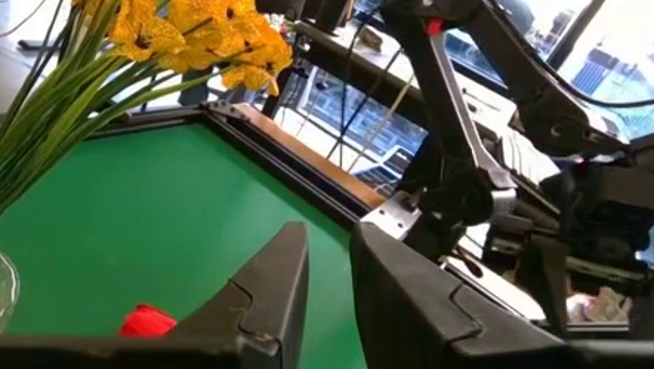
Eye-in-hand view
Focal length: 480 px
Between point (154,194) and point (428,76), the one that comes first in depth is point (154,194).
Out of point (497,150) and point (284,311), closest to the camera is point (284,311).
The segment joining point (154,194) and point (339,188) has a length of 283 mm.
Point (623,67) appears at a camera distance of 2865 mm.
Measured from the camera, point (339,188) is 698 mm away.
